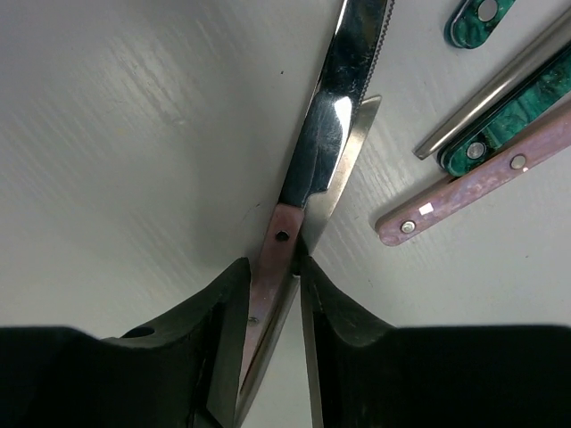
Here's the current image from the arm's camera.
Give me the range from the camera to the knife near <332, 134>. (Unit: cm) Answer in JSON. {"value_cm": 13}
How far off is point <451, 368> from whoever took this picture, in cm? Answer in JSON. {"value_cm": 3}
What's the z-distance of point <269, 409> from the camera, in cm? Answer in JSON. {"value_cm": 20}
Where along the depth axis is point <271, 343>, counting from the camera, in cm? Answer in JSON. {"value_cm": 17}
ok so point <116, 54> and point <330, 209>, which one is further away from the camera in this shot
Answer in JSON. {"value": "point <330, 209>"}
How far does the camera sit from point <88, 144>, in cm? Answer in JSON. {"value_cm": 13}
